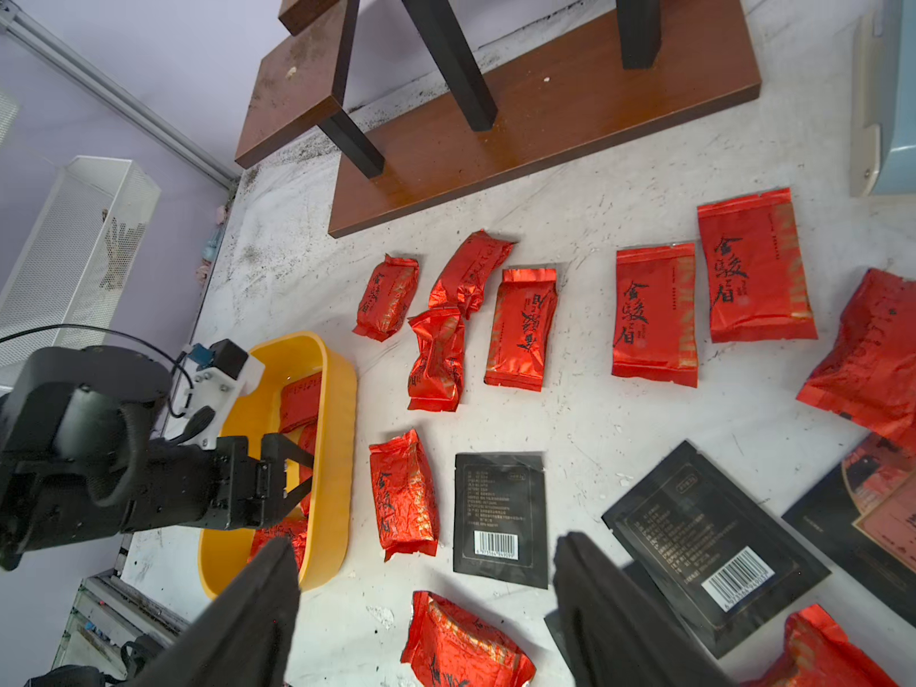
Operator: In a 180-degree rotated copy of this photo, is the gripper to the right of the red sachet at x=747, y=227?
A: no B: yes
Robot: B
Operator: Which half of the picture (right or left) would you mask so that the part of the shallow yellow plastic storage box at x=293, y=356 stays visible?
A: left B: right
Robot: B
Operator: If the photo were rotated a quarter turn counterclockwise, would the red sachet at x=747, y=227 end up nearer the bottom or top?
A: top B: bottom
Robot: A
